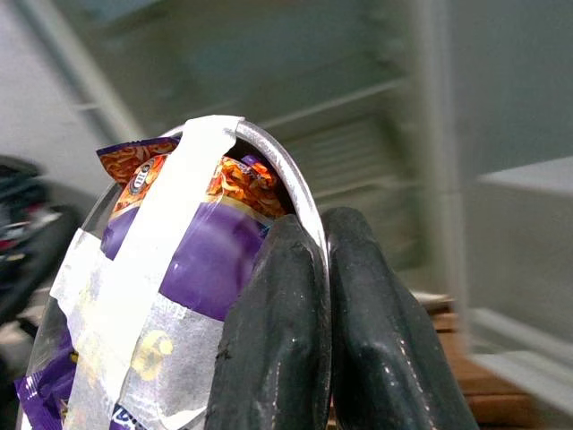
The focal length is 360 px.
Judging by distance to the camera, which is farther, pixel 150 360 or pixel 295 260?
pixel 150 360

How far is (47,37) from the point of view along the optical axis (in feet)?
1.28

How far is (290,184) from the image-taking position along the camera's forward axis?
0.10 metres

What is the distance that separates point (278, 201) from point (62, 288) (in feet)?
0.40

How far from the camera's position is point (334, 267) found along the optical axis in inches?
2.89

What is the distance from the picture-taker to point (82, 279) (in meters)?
0.15

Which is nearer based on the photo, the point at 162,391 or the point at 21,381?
the point at 162,391

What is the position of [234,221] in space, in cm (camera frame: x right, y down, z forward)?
(-1.5, 0.3, 10.7)

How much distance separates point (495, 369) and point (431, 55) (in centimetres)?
43.9

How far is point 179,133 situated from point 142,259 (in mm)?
48

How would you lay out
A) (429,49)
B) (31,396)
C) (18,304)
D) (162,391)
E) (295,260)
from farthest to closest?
(18,304) > (429,49) > (31,396) > (162,391) > (295,260)

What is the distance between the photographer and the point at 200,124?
0.12 metres

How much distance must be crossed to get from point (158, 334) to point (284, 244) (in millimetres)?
55

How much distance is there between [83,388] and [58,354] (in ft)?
0.13

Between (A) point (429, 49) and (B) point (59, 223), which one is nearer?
(A) point (429, 49)

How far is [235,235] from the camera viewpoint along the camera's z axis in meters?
0.11

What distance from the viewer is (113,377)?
10.8cm

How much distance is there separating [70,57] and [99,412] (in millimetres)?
421

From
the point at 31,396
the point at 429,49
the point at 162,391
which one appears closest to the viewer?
the point at 162,391

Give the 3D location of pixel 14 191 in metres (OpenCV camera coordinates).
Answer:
(-0.697, -0.050, 0.926)

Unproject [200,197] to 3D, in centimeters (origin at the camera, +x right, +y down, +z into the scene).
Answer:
(-2.6, -0.4, 10.9)

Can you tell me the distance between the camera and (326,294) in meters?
0.07

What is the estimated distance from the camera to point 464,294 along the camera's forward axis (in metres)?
0.51
